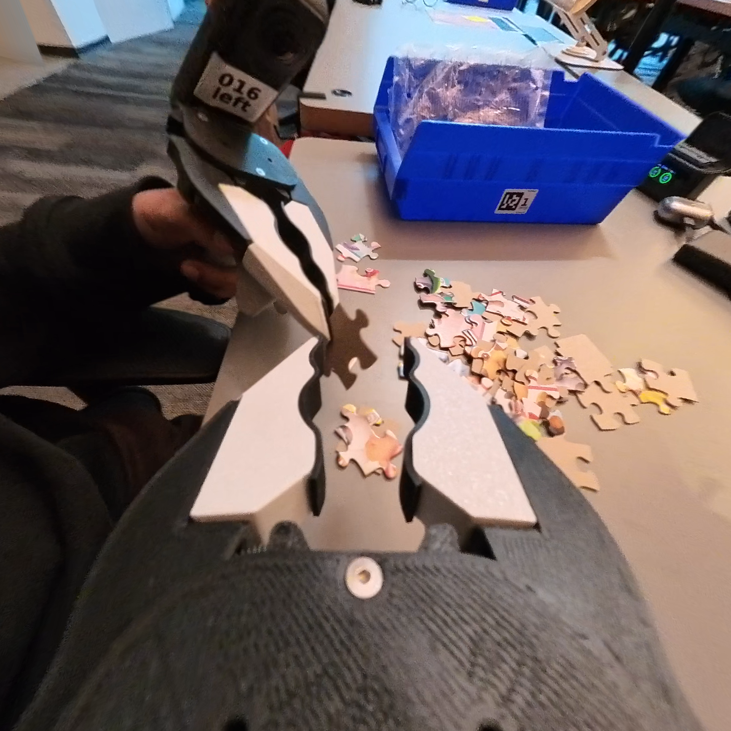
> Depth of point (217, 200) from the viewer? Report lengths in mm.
About 160 millimeters.
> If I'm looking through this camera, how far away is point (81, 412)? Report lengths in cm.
That's 29.5 centimeters.
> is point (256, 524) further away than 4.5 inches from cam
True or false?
False
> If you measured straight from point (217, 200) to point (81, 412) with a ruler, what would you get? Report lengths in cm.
Around 27.3 centimeters, point to point.
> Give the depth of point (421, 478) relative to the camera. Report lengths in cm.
Maybe 7.1 centimeters.
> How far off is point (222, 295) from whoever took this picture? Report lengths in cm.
The depth is 23.4 centimeters.
